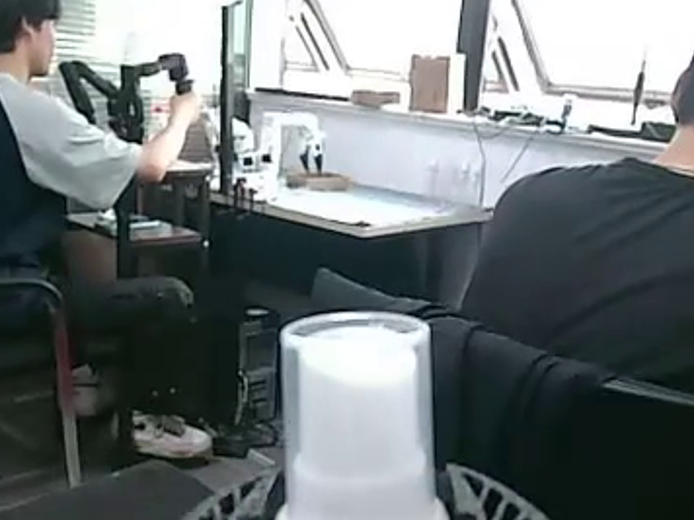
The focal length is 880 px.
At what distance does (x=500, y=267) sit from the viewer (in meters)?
0.884

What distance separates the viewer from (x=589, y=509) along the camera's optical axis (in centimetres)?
77.4

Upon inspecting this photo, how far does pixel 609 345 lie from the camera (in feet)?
2.588

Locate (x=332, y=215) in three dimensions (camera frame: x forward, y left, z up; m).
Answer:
(2.307, 0.037, 0.115)

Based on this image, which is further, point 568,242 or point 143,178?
point 143,178

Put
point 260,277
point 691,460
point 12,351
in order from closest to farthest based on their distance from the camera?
point 691,460 < point 12,351 < point 260,277

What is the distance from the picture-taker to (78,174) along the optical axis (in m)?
2.039

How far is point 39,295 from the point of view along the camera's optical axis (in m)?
1.836

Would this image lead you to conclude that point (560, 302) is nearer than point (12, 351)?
Yes

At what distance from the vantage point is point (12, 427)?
2316 mm

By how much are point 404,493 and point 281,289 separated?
96.48 inches

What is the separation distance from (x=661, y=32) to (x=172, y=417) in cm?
168.2

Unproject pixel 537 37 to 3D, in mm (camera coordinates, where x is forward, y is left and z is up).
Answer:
(2743, -584, 679)

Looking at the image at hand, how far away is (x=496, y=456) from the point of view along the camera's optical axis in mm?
768

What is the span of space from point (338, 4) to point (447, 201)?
92.7cm

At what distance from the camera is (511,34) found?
2.797m

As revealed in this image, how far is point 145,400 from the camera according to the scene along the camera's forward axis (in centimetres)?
226.5

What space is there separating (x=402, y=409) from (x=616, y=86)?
8.588 feet

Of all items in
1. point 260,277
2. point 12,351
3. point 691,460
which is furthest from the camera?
point 260,277

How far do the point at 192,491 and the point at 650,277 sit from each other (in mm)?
448

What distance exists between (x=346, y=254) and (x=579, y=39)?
3.075 ft

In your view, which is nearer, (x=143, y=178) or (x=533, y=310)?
(x=533, y=310)

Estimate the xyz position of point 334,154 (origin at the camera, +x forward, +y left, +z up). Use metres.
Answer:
(3.278, 0.045, 0.383)
